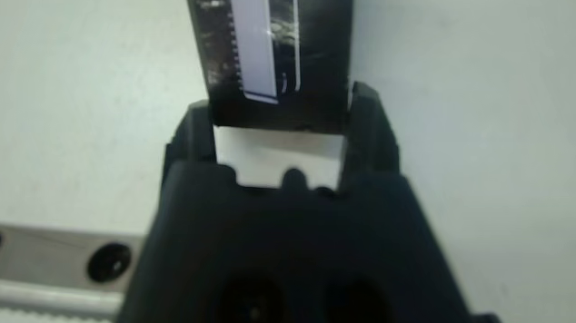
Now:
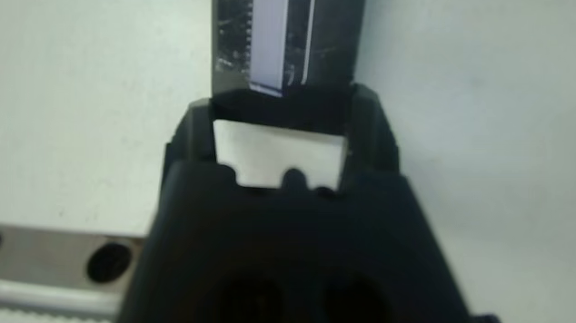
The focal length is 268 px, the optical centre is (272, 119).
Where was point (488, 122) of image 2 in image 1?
[443, 34]
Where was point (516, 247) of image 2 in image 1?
[493, 134]
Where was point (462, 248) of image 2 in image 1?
[445, 141]
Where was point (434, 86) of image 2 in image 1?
[396, 12]
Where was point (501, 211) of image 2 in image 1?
[472, 104]
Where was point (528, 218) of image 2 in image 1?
[496, 107]
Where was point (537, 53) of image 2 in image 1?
out of view
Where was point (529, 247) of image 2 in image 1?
[504, 133]
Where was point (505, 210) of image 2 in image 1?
[474, 102]
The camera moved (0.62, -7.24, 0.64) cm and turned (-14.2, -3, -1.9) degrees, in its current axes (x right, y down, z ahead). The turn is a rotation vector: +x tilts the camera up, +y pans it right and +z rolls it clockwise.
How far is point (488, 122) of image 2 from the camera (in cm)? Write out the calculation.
Same point in image 1: (443, 34)
Lens distortion: small
Without the rotation = (443, 34) rotated by (14.2, 3, 1.9) degrees = (491, -45)
Disparity in y = -45 - 122 = -167 px
Pixels from centre = -45 - 119 = -164 px
Depth = (focal length × move down - pixels from centre × move ahead) / disparity = (268 × (-7.24) - (-164) × 0.64) / (-167) = (-1940.32 - (-104.96)) / (-167) = -1835.36 / (-167) = 11.0 cm
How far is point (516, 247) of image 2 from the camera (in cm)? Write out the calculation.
Same point in image 1: (493, 134)
Lens distortion: small
Without the rotation = (493, 134) rotated by (14.2, 3, 1.9) degrees = (521, 74)
Disparity in y = 74 - 247 = -173 px
Pixels from centre = 74 - 119 = -45 px
Depth = (focal length × move down - pixels from centre × move ahead) / disparity = (268 × (-7.24) - (-45) × 0.64) / (-173) = (-1940.32 - (-28.8)) / (-173) = -1911.52 / (-173) = 11.0 cm
